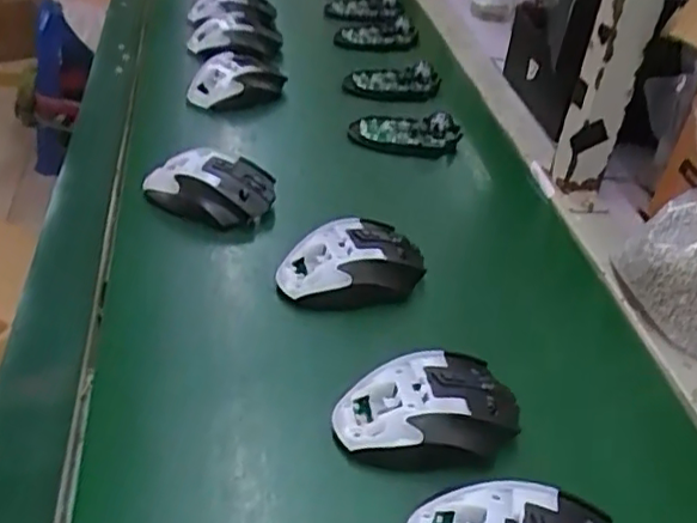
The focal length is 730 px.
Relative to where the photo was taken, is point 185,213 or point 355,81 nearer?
point 185,213

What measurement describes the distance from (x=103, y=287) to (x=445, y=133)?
40.8 cm

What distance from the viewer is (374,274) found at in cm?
56.0

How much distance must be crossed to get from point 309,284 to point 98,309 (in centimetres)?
15.6

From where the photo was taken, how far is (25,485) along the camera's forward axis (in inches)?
16.09

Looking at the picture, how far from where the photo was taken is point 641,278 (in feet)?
1.843

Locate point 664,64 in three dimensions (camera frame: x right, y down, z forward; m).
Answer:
(0.284, -0.177, 0.658)

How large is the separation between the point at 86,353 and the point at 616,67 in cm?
51.6

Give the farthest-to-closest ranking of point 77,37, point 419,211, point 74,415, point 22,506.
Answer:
1. point 77,37
2. point 419,211
3. point 74,415
4. point 22,506

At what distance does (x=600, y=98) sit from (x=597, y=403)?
0.896 feet

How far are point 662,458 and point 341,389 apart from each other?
0.254m

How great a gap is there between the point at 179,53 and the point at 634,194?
1.830 ft

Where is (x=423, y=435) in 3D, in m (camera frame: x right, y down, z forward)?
(0.045, 0.104, 0.436)

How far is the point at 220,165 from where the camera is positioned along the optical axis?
63.2 cm

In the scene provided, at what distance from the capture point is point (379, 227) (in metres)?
0.587

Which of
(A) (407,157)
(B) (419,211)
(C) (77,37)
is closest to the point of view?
(A) (407,157)

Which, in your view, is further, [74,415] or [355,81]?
[355,81]

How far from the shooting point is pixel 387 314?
1.813 feet

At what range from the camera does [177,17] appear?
1005 mm

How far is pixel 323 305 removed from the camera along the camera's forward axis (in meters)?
0.549

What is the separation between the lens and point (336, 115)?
861 mm

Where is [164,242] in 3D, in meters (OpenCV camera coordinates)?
(-0.157, -0.016, 0.621)

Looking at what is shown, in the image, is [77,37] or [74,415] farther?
[77,37]
